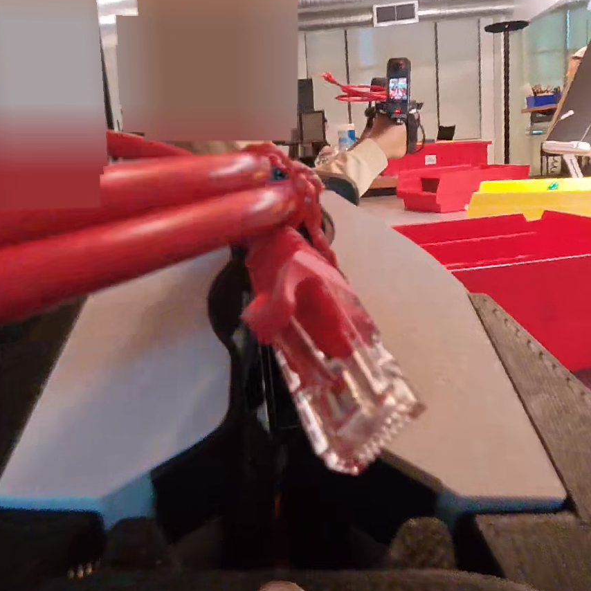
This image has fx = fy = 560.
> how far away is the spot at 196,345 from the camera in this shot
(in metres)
0.085 m
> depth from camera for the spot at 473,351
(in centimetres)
8.6 cm
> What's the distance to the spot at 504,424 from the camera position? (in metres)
0.076 m
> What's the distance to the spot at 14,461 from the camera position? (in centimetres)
6.9 cm
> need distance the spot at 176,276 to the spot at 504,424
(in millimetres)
57 mm
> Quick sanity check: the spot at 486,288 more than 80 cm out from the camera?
no
